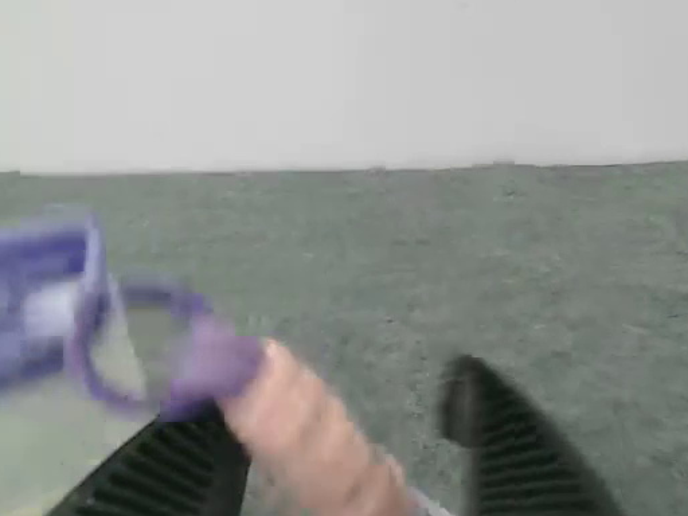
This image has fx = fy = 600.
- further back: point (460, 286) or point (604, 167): point (604, 167)
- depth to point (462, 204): 45.7 cm
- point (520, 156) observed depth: 49.3 cm
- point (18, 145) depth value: 50.4 cm
